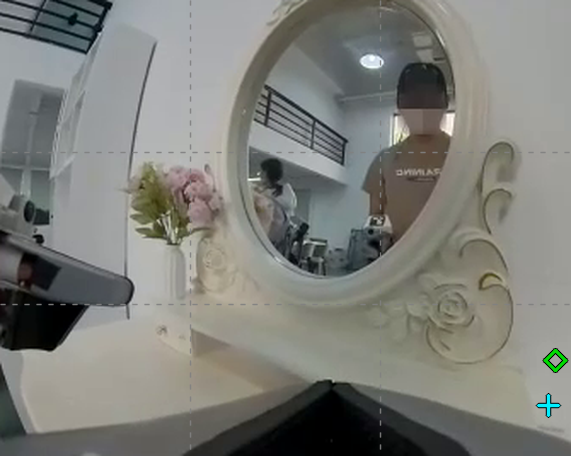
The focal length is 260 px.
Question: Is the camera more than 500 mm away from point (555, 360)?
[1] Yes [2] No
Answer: 2

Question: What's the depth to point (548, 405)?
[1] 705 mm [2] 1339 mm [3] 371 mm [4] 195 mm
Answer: 4

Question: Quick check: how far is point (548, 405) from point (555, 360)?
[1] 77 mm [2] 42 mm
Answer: 1

